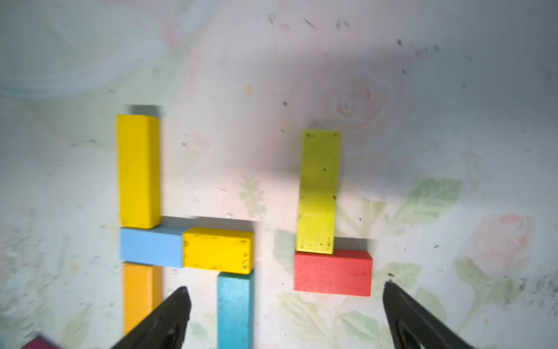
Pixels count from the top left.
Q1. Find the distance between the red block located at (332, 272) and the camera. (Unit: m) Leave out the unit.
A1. 0.154

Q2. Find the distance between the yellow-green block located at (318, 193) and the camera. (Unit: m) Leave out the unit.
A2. 0.150

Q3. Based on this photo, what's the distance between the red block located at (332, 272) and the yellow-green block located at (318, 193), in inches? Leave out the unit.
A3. 2.3

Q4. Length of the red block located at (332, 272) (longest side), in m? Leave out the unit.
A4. 0.059

